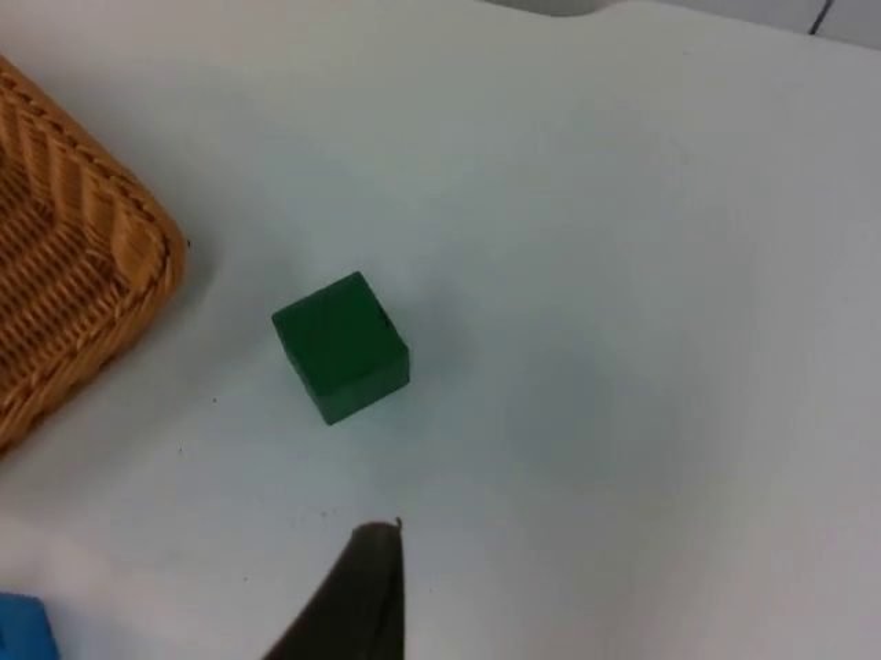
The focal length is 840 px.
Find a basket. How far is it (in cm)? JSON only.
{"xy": [92, 250], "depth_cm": 44.6}
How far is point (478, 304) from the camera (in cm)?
45.4
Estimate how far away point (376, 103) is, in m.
0.50
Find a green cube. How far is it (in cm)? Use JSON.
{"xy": [347, 351], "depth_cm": 39.0}
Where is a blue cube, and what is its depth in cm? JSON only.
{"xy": [25, 633], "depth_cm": 36.4}
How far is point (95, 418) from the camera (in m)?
0.43
